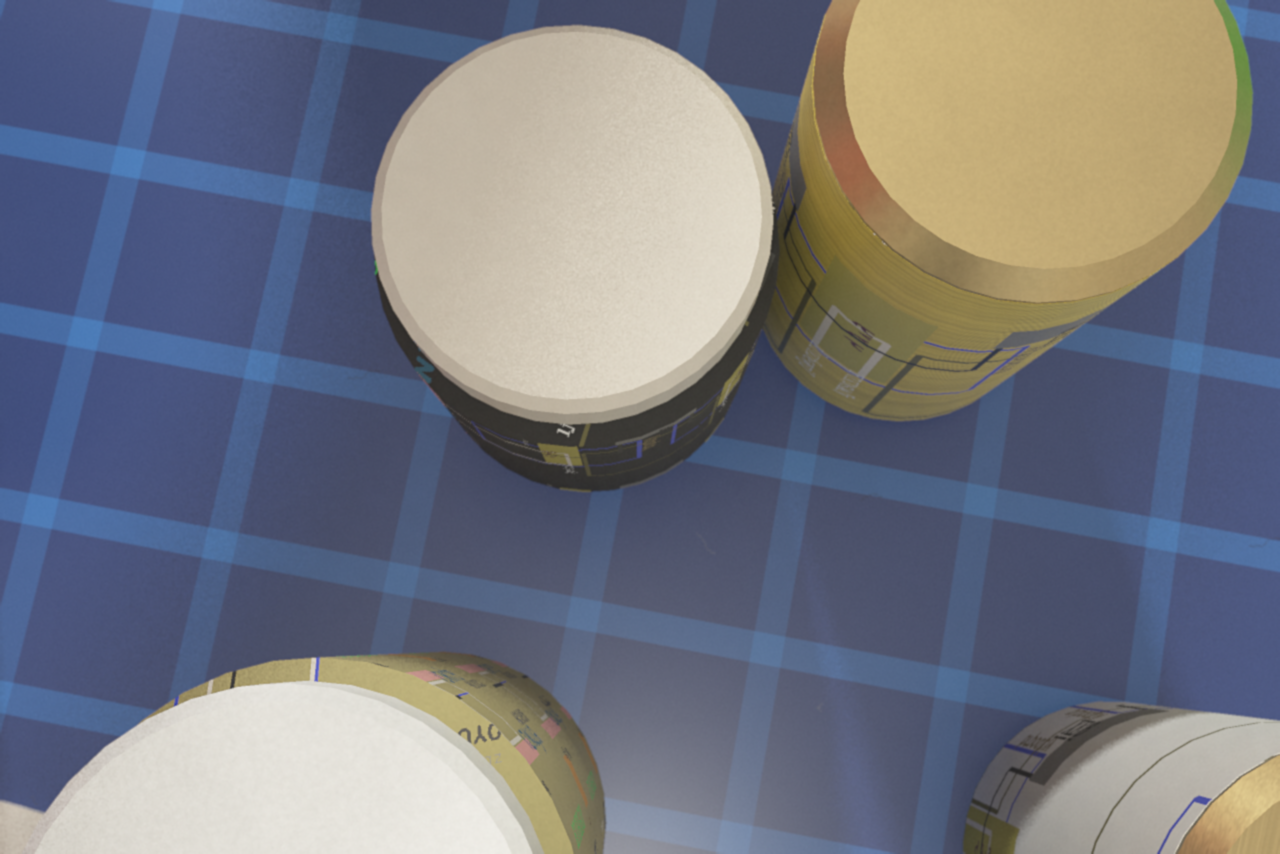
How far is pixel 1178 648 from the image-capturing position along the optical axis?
319mm

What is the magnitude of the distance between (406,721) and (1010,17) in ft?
0.438

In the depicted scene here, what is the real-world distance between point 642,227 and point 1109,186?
7.1 centimetres

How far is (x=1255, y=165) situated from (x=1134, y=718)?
5.65 inches

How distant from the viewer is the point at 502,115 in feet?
0.762

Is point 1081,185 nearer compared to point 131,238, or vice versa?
point 1081,185

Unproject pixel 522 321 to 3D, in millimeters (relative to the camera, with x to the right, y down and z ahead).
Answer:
(-19, -17, 227)

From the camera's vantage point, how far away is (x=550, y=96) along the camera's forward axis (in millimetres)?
233

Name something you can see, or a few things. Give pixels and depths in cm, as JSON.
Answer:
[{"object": "can", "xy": [991, 184], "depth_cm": 20.8}]

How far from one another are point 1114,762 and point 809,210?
108 millimetres

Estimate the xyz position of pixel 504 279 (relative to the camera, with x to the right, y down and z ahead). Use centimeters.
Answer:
(-2.2, -2.4, 22.8)

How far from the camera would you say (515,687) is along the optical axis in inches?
10.33

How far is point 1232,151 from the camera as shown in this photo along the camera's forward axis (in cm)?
21.0

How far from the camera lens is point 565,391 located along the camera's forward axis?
0.225 m

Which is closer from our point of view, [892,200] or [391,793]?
[391,793]

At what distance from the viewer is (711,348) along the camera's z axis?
0.746 ft

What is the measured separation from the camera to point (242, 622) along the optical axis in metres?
0.319

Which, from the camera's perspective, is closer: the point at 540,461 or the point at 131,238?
the point at 540,461
